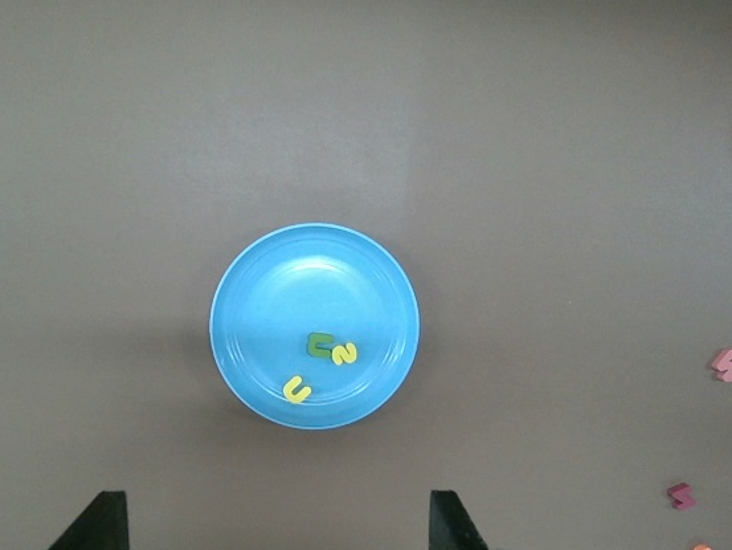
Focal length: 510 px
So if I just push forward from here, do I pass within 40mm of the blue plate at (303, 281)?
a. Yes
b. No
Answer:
b.
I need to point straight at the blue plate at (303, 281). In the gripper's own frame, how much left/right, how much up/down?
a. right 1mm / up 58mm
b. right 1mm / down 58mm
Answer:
a.
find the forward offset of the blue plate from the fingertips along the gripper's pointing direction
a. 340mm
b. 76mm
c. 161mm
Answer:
a.
